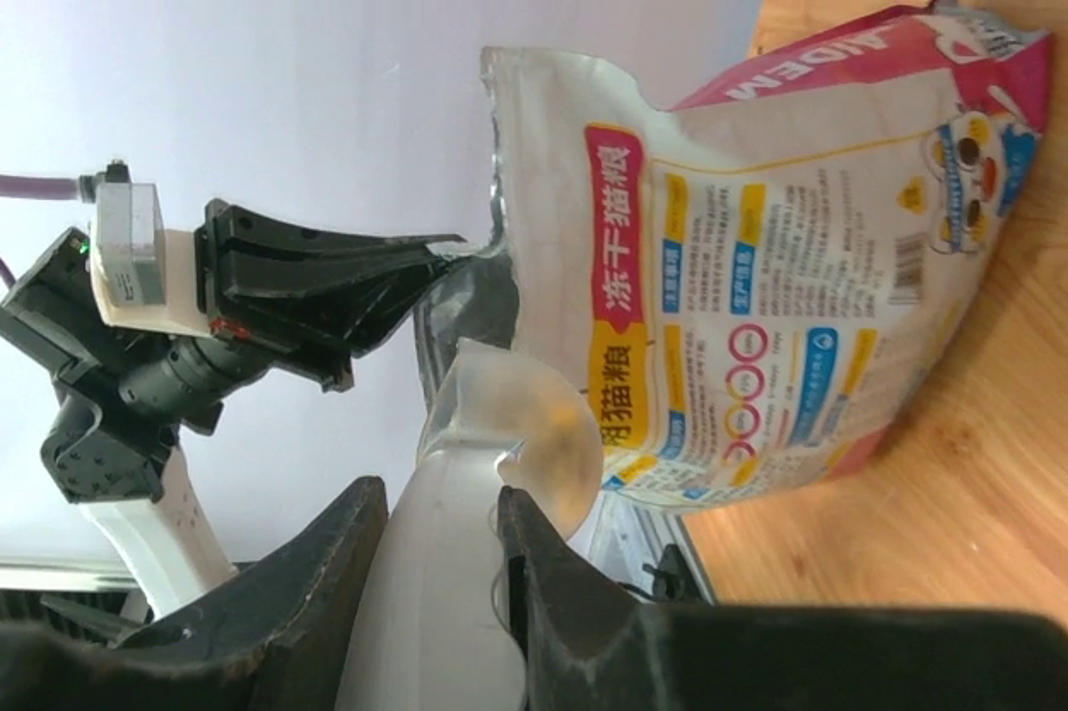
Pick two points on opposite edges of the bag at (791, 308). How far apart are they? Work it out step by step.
Real size ≈ 22.3 cm
Opposite edges: (767, 54), (809, 482)
Apparent size = √((809 - 767)² + (482 - 54)²) = 430 px
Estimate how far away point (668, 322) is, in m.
0.319
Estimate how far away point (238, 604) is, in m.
0.085
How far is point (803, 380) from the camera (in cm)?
34.2
